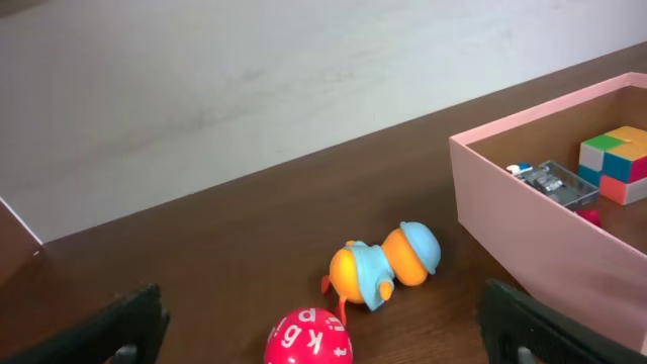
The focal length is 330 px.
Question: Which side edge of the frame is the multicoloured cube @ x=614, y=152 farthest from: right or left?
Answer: left

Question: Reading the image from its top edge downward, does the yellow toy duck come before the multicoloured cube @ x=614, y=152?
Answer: no

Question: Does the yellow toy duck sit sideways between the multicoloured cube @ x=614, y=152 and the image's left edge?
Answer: yes

